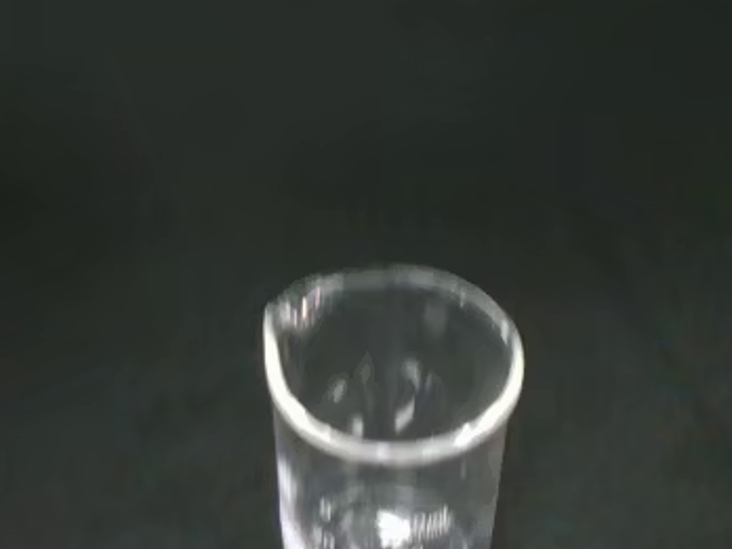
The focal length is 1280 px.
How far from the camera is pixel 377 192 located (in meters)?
0.42

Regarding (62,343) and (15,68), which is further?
(15,68)

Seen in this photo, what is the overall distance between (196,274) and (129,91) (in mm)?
101

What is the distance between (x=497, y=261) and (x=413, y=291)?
0.12 meters

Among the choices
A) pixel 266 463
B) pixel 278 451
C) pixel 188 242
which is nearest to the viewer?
pixel 278 451

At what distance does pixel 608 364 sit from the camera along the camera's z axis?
1.203 feet

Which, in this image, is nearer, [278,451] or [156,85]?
[278,451]

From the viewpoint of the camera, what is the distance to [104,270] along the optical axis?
39.2 cm

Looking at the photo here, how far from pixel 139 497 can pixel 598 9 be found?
0.27 metres

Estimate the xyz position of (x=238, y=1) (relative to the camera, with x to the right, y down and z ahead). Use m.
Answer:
(-0.050, -0.107, 0.502)

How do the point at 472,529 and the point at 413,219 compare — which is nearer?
the point at 472,529

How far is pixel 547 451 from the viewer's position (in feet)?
1.13

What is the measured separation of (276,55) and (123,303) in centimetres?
13.6

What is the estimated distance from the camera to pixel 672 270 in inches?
15.51

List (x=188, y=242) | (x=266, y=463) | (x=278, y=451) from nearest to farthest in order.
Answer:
(x=278, y=451) < (x=266, y=463) < (x=188, y=242)

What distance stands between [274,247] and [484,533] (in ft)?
0.44

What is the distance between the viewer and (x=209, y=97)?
0.46 meters

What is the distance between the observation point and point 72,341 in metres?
0.37

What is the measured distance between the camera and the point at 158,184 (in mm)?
422

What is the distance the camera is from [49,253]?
397mm

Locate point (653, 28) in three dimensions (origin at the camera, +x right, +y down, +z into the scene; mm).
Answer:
(105, -91, 486)

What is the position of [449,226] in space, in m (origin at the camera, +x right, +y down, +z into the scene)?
(0.026, -0.015, 0.408)

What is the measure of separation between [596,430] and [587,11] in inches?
8.01
